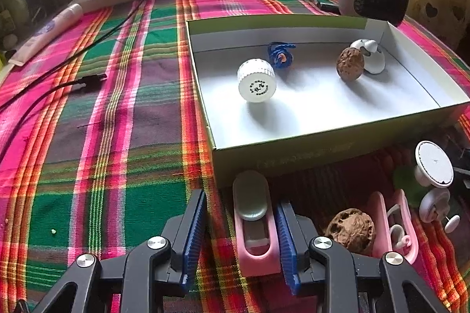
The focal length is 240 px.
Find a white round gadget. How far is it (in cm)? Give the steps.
Position in the image: (257, 77)
Edge pixels: (254, 59), (259, 102)
Apparent size = √((259 - 254)² + (102 - 59)²) = 43 px
Physical size ≈ 3.1 cm
Distance from the camera = focal length · physical size / apparent size = 240 · 3.1 / 43 = 17.3 cm
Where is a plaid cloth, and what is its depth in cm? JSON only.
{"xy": [98, 169], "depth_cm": 13.7}
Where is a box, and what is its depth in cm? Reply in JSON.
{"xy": [317, 119], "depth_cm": 16.8}
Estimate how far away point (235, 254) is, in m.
0.110
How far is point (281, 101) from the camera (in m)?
0.178
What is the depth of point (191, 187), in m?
0.133
